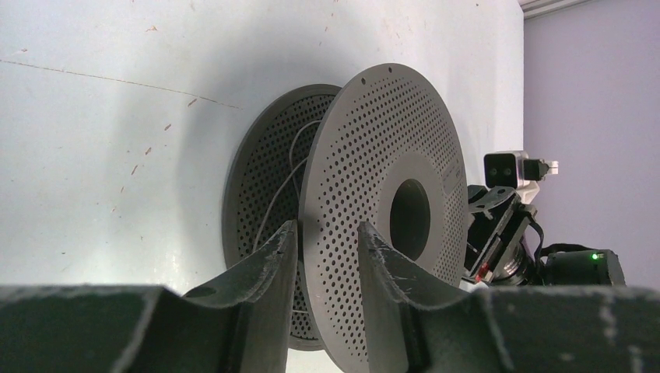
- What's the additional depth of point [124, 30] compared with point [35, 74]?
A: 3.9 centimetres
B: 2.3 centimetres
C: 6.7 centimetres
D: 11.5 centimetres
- B
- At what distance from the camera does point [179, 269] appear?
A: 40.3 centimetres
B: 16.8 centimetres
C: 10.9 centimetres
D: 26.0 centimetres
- B
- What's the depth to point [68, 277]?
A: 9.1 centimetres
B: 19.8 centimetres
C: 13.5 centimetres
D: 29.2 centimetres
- C
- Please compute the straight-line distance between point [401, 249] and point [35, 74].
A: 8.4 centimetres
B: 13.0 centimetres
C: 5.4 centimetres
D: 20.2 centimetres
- D
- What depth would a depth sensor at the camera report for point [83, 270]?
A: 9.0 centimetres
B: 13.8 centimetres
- B
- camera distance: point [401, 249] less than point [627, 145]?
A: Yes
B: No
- A
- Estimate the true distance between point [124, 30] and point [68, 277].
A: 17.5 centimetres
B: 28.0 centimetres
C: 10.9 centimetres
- C
